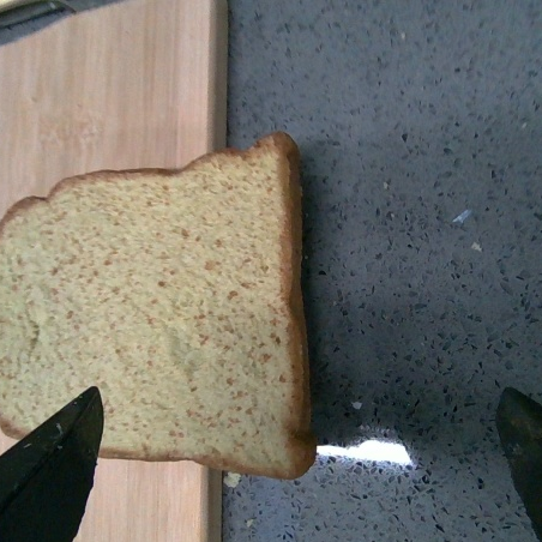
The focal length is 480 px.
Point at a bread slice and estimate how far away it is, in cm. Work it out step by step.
Position in the image: (140, 284)
Edge pixels: (134, 170), (150, 460)
Apparent size = sqrt((150 - 134)^2 + (460 - 170)^2) = 290 px
Actual size ≈ 10.8 cm
Depth = focal length * actual size / apparent size = 480 * 10.8 / 290 = 17.9 cm
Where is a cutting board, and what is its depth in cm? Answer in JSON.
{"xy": [116, 86], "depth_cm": 20.8}
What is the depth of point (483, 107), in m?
0.166
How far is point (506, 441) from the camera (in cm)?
9.9
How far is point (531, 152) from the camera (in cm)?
15.9
